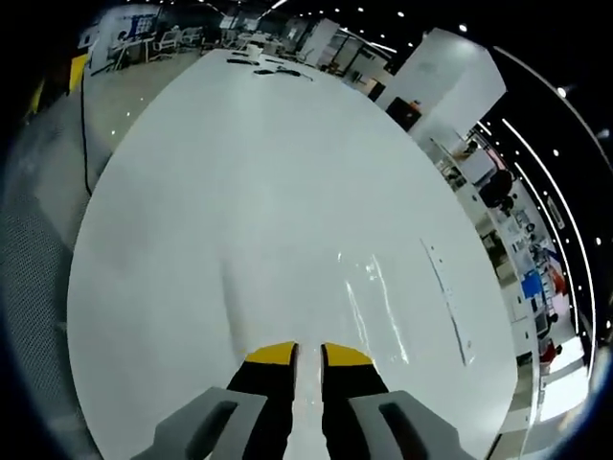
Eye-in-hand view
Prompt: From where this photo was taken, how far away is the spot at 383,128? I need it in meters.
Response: 0.740m.

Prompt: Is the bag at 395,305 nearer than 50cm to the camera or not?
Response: Yes.

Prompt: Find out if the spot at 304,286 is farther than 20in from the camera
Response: No.

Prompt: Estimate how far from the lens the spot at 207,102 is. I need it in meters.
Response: 0.334m.

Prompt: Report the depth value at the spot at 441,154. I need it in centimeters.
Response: 235.5cm.

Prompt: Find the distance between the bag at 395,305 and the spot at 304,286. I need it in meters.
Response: 0.140m.

